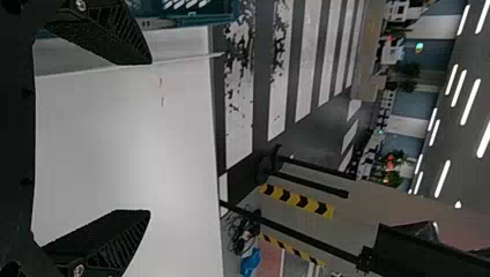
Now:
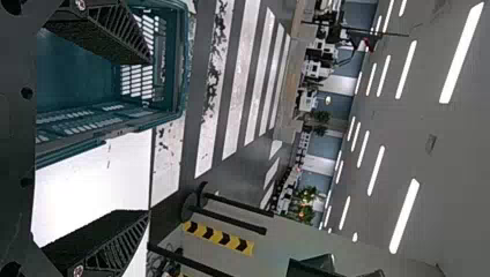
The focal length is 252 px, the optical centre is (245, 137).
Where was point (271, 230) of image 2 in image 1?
[353, 193]
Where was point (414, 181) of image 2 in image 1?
out of view
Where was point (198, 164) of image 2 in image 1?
[270, 127]
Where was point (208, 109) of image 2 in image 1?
[277, 66]
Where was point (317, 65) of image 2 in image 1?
[404, 5]
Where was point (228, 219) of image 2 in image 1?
[306, 182]
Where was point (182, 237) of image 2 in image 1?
[259, 198]
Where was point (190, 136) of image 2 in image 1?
[259, 97]
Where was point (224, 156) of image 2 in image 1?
[297, 118]
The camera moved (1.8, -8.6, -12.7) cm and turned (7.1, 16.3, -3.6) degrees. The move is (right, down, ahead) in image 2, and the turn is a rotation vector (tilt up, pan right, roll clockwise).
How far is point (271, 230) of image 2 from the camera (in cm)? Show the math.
Match in image 1: (353, 193)
Lens distortion: small
With the camera's turn undone = (353, 193) rotated by (-7.1, -16.3, 3.6) degrees = (273, 226)
Shift in y = 226 - 230 = -4 px, too small to triangulate
Depth ≈ 284.9 cm
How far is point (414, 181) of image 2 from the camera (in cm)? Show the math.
Match in image 1: out of view, so can't triangulate
Depth ≈ 367.8 cm
